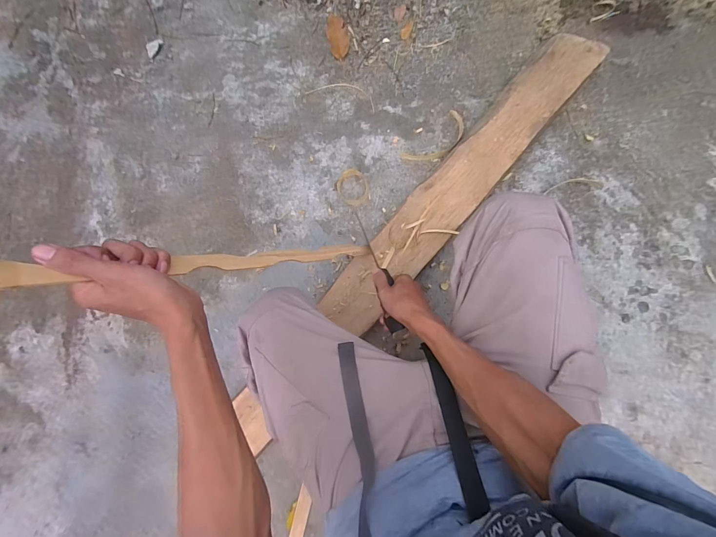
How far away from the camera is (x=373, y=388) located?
0.457 m

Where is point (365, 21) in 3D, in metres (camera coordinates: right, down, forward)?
(0.017, -0.587, 0.775)

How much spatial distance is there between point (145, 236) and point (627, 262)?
1085 millimetres

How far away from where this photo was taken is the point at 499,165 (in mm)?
646

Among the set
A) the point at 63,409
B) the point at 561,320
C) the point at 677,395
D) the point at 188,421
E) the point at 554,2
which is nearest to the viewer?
the point at 188,421

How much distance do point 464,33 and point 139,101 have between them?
0.819 meters

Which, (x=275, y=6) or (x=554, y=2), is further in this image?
(x=275, y=6)

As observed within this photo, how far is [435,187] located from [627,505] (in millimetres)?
557

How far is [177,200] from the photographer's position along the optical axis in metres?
0.812

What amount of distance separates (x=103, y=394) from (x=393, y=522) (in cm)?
78.1

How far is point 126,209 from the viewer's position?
0.830 m

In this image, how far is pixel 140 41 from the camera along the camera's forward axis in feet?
2.820

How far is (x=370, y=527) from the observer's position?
36.3 centimetres

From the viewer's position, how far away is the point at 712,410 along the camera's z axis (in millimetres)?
602

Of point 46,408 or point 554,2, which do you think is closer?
point 554,2

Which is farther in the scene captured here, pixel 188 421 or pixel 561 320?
pixel 561 320

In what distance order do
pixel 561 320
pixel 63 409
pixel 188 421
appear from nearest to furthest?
pixel 188 421
pixel 561 320
pixel 63 409

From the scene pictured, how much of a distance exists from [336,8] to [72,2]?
0.754 meters

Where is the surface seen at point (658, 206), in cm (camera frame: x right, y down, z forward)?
(59.7, -12.3, 64.8)

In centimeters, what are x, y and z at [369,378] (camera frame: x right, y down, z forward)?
(1.7, 15.6, 46.2)

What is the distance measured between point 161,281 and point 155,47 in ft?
2.851

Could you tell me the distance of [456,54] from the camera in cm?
73.8

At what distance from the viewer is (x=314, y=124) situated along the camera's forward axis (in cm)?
77.6
